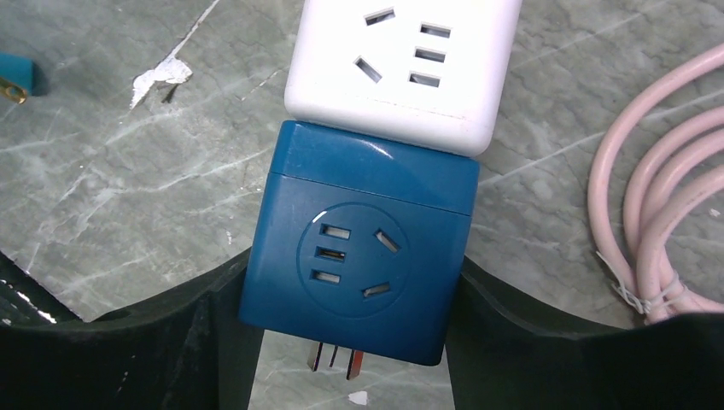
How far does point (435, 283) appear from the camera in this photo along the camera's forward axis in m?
0.097

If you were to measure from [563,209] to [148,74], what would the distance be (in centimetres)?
18.9

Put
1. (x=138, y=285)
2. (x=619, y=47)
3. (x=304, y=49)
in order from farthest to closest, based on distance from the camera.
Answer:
(x=138, y=285), (x=619, y=47), (x=304, y=49)

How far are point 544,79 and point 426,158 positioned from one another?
0.085 meters

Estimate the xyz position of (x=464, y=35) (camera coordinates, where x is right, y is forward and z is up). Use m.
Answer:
(0.024, 0.094, 0.043)

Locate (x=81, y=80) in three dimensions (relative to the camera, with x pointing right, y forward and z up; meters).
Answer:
(-0.126, 0.161, 0.054)

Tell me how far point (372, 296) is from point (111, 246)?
5.81 inches

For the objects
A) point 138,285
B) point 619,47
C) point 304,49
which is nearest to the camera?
point 304,49

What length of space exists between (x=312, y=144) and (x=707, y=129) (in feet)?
0.513

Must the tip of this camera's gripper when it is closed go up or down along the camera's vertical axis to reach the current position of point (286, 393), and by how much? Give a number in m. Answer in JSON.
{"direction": "down", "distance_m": 0.024}

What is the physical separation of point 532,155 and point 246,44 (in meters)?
0.129

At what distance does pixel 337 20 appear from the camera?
0.096 metres

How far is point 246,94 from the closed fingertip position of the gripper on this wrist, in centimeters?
8.1

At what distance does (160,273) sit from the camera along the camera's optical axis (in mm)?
178

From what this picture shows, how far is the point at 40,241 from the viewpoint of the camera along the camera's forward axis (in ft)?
0.585

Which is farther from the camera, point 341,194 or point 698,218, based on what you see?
point 698,218

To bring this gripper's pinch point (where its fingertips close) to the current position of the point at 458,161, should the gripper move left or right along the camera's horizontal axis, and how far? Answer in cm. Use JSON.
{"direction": "right", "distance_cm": 3.0}

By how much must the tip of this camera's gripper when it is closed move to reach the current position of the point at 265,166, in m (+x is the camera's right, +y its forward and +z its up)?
(-0.040, 0.015, 0.035)

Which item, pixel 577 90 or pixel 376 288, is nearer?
pixel 376 288

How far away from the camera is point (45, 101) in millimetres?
164

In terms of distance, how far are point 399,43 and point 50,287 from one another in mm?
206

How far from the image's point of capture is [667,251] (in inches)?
6.38

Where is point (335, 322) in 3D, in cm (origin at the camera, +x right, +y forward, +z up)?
(-0.9, 9.7, -3.1)

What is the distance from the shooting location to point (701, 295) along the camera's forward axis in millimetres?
165

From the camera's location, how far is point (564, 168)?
15.7 cm

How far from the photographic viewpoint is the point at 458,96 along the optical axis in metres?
0.094

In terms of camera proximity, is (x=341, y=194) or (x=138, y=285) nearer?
(x=341, y=194)
